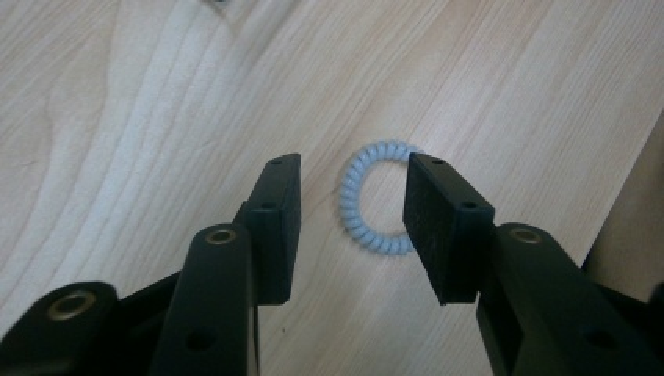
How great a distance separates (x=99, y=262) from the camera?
148 millimetres

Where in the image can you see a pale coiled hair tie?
(376, 198)

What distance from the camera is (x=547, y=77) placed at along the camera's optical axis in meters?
0.17

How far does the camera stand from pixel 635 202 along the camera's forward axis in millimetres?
179

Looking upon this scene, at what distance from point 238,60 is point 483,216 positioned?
0.432ft

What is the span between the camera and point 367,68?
166mm

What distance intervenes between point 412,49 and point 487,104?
47mm

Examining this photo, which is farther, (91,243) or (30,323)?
(91,243)

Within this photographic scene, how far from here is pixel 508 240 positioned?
0.07 metres

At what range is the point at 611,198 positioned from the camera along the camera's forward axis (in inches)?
6.91

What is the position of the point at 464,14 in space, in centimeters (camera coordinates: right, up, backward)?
(6.7, 8.8, -17.2)

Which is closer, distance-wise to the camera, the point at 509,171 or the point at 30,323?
the point at 30,323

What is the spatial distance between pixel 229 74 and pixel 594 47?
0.620 ft

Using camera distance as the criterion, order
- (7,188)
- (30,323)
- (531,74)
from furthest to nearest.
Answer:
(531,74)
(7,188)
(30,323)

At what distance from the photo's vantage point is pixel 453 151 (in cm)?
16.8

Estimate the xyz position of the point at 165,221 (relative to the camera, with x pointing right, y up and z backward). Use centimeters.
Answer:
(-7.5, -1.5, -15.2)

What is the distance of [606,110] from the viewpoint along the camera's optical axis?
6.98 inches

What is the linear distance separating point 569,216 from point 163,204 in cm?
19.8
